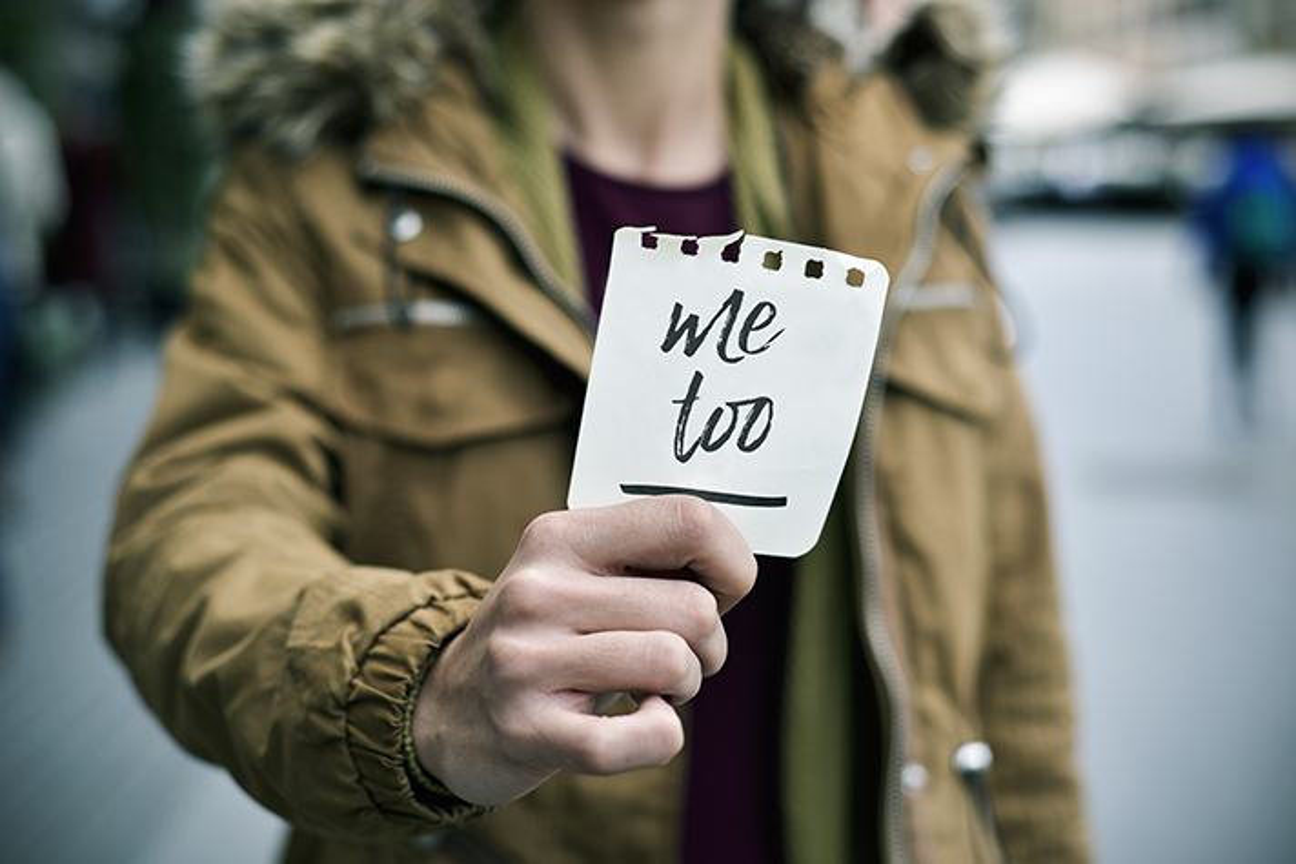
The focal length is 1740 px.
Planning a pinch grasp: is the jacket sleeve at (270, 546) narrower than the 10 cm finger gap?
no
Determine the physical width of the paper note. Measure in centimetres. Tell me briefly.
9.3 cm
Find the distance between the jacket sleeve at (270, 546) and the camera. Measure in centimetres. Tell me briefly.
Roughly 71.1 cm from the viewpoint.
